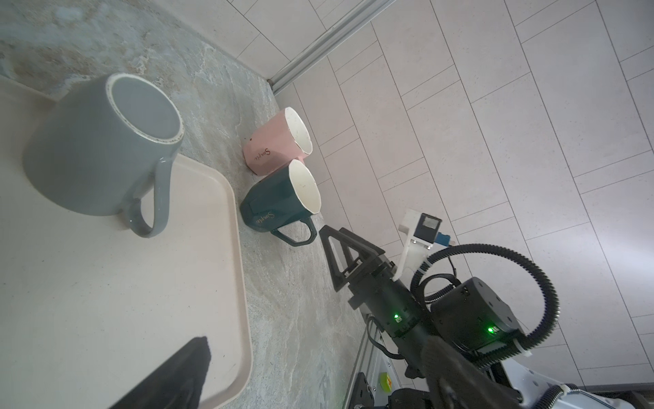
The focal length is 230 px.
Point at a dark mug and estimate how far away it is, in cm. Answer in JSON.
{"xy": [282, 200], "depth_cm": 32.3}
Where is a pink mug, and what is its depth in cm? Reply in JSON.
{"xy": [278, 144], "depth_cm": 38.1}
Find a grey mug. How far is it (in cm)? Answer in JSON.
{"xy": [103, 147], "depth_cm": 15.5}
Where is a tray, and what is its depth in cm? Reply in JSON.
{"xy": [107, 297], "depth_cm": 19.2}
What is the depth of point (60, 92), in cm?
21.7
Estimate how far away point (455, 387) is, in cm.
7.3
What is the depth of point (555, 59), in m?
0.48
